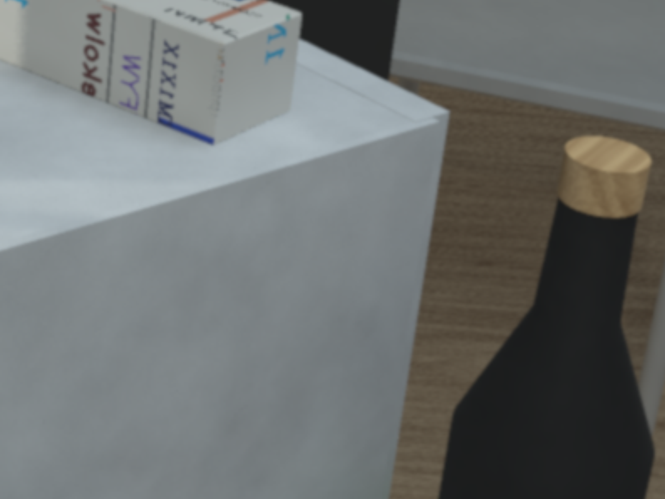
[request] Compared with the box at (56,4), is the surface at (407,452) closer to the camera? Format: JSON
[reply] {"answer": false}
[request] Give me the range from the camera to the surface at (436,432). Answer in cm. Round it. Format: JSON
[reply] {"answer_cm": 231}
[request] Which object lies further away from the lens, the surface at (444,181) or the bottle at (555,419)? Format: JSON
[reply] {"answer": "surface at (444,181)"}
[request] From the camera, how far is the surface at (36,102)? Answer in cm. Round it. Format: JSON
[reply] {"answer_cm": 66}
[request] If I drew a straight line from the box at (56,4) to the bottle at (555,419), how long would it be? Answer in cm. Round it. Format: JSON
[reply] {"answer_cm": 23}
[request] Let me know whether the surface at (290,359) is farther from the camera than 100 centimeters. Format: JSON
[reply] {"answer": false}
